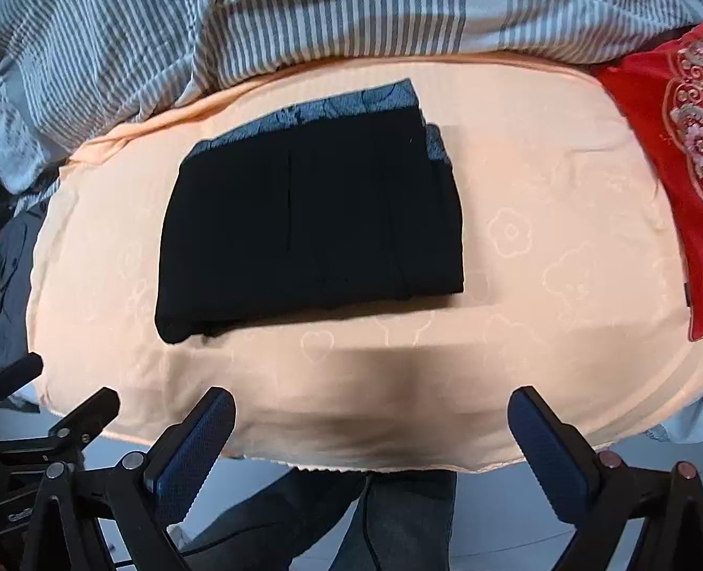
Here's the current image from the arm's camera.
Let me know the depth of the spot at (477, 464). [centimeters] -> ~28cm.
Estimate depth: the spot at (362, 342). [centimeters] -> ~30cm.
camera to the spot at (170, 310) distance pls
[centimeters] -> ~27cm.
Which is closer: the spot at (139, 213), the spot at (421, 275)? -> The spot at (421, 275).
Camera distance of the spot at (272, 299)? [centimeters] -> ~26cm.
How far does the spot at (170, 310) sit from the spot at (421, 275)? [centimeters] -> ~23cm.
